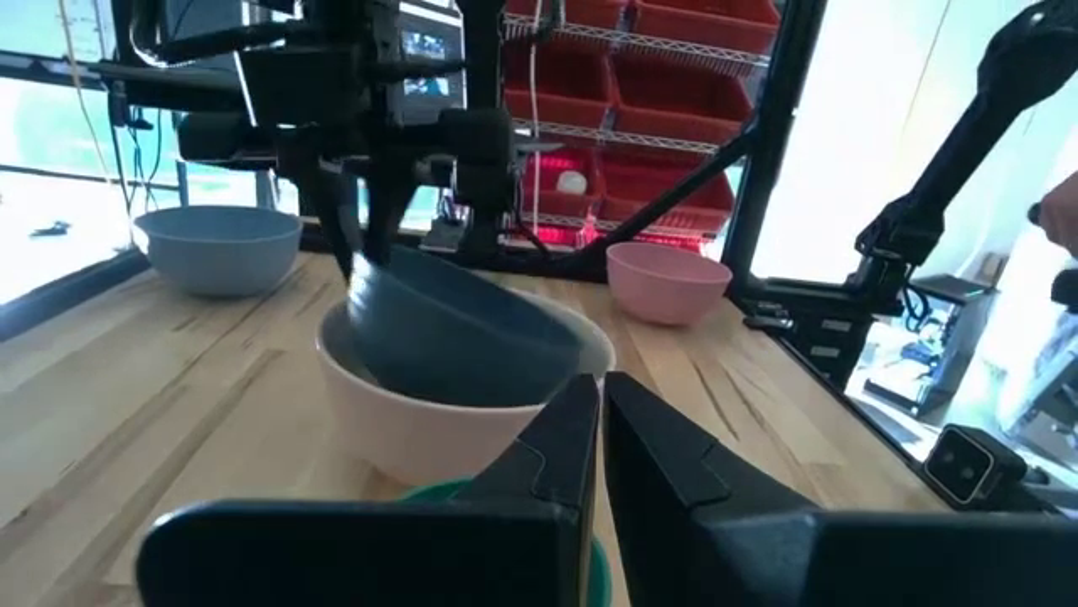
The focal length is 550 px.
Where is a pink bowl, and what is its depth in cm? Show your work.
Pixel: (667, 284)
Edge pixels: (608, 274), (722, 297)
Span in pixels = sqrt((722 - 608)^2 + (297 - 274)^2) = 116 px
Physical span: about 13.7 cm
Depth = focal length * physical span / span in pixels = 550 * 13.7 / 116 = 65.0 cm
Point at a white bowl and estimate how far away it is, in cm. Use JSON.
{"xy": [428, 440], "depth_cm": 27.1}
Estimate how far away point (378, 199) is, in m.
0.317
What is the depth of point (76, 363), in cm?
41.1
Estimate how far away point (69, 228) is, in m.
2.898
